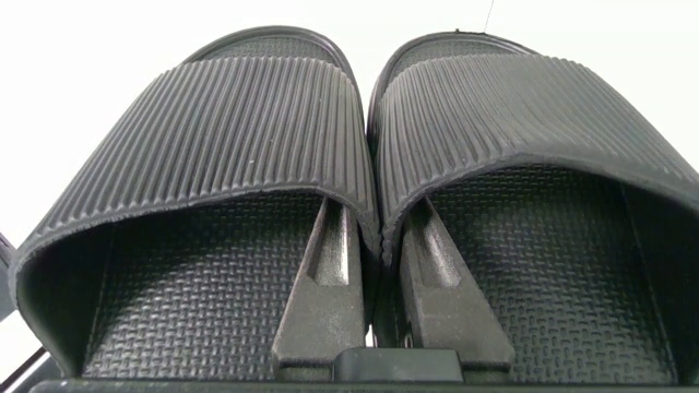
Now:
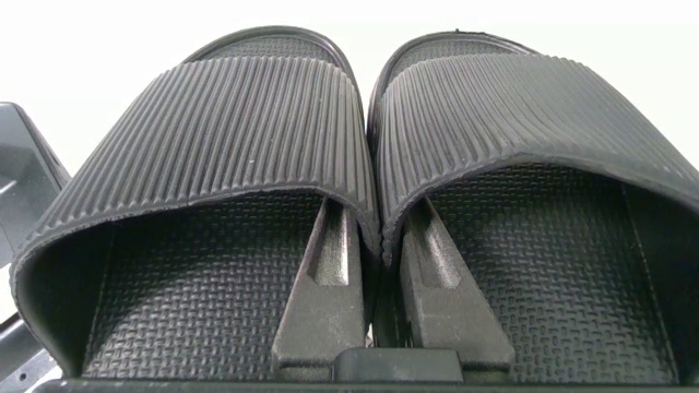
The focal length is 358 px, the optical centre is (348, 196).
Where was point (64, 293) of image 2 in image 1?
on the gripper
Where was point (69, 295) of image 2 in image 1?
on the gripper
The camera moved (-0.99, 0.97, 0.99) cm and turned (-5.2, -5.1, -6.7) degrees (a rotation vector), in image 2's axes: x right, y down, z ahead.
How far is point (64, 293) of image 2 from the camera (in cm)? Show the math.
Match in image 1: it moves with the camera, so can't triangulate
Estimated depth ≈ 9.2 cm
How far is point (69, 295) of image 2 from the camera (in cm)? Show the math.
Match in image 1: it moves with the camera, so can't triangulate
Estimated depth ≈ 9.3 cm
